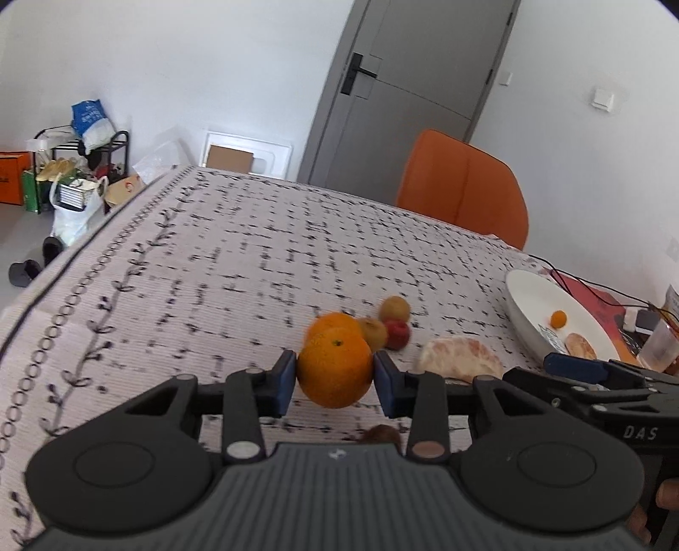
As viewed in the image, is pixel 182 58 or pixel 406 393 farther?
pixel 182 58

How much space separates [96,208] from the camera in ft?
3.781

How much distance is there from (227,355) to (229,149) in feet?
5.088

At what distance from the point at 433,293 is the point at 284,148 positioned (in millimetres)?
1459

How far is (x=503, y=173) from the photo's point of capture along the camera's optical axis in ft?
2.736

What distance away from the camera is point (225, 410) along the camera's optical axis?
7.5cm

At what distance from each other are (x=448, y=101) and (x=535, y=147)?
1.972 feet

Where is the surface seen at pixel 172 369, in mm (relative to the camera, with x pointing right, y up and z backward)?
(-97, -51, -164)

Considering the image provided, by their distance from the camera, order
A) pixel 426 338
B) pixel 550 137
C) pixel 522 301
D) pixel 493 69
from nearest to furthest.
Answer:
pixel 426 338 → pixel 522 301 → pixel 550 137 → pixel 493 69

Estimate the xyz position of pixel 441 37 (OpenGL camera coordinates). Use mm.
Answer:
(561, 1324, -1246)

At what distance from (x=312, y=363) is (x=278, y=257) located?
0.560 feet

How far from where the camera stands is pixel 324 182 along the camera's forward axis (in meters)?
1.683

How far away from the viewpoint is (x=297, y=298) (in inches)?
9.82

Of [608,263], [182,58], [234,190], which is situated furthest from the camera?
[182,58]

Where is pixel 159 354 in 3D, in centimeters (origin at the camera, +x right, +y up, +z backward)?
(-10.9, -4.4, -16.8)

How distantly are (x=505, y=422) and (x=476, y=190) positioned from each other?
90.7cm

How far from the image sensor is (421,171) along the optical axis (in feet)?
2.334

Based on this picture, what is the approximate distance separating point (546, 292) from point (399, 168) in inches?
57.46

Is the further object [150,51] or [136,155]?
[136,155]

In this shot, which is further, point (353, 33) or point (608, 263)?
point (353, 33)

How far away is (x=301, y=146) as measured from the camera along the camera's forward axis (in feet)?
5.140

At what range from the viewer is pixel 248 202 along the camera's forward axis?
0.378 meters

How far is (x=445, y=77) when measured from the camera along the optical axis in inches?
54.79
